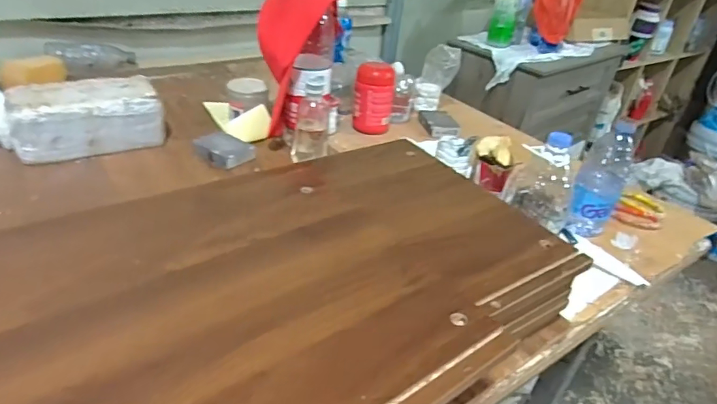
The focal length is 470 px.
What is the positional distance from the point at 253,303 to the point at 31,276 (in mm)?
210

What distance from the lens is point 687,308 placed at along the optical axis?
79.81 inches

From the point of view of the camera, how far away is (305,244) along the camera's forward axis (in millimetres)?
511

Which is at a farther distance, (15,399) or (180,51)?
(180,51)

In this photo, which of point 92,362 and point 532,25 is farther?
point 532,25

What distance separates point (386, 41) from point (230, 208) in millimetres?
1467

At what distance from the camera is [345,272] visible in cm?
47.4

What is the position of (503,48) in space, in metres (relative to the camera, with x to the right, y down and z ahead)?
(0.541, -0.575, 1.770)

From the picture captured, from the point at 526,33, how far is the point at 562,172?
133.9 cm

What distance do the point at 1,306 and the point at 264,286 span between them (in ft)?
0.730

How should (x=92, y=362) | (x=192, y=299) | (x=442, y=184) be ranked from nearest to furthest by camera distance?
(x=92, y=362), (x=192, y=299), (x=442, y=184)

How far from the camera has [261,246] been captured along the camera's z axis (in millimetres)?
509

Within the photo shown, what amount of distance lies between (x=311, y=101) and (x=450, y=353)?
55.5 centimetres

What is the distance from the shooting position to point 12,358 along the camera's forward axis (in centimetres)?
35.9

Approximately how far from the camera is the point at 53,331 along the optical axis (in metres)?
0.388

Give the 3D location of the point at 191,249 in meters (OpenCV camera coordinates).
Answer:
(-0.177, 0.050, 0.500)

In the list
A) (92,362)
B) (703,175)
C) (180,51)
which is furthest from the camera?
(703,175)

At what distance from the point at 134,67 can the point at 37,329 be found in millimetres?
1110

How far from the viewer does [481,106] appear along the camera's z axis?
6.006 ft

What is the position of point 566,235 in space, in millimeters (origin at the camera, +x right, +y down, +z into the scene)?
(345, 56, 785)

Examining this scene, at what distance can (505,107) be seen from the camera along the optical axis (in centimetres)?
174.0

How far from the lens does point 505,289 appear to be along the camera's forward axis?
49.9 centimetres

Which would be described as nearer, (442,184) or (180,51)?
(442,184)
